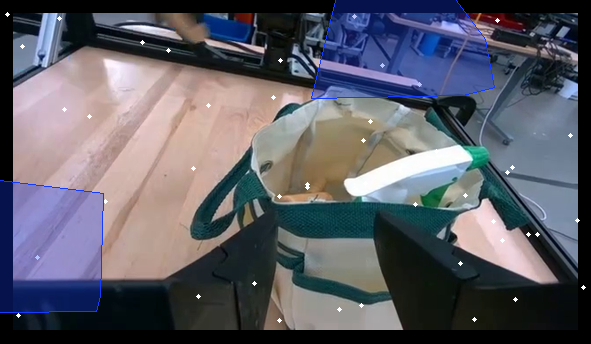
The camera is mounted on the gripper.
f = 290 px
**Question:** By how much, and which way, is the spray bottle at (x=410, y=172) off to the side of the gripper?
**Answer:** 5.6 cm right

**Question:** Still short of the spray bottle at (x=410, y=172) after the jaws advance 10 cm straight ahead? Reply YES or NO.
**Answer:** NO

